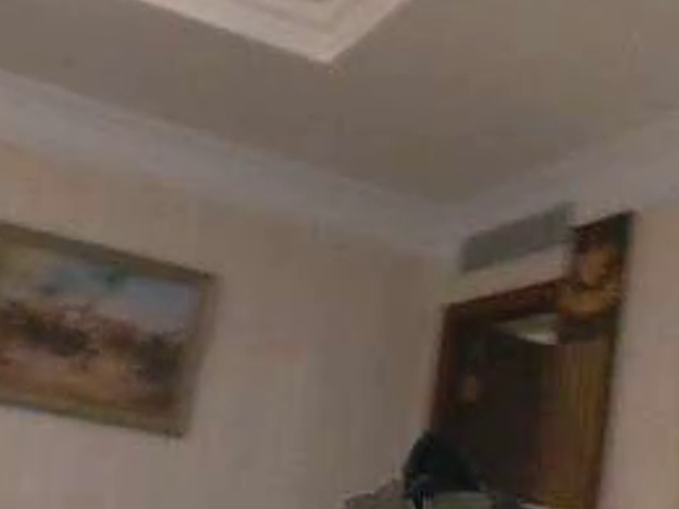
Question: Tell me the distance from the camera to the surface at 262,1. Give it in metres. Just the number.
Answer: 2.87

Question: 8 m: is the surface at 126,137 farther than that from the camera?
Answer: No.

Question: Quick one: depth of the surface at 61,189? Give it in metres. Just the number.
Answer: 3.57

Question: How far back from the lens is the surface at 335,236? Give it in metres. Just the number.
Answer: 3.98

